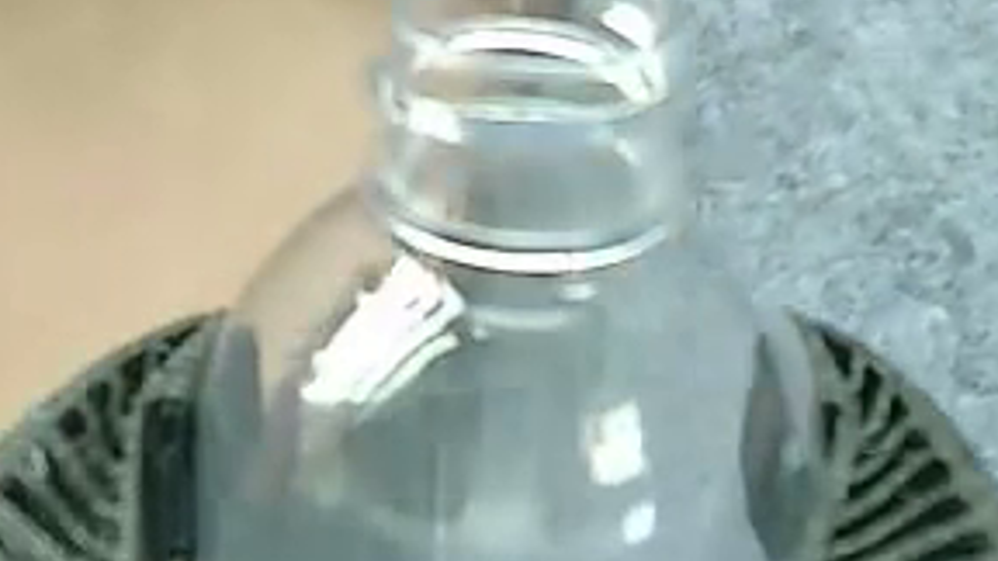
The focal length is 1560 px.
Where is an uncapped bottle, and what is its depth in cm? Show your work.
Pixel: (507, 268)
Endpoints: (199, 417), (816, 417)
Size in the image = 816 - 199 = 617 px
Physical size: about 4.4 cm
Depth = focal length * physical size / size in the image = 1560 * 4.4 / 617 = 11.1 cm
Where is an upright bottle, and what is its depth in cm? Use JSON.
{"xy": [507, 164], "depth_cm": 10.7}
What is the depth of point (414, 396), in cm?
10.6
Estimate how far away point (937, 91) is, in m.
0.277
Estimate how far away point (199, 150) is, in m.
0.267
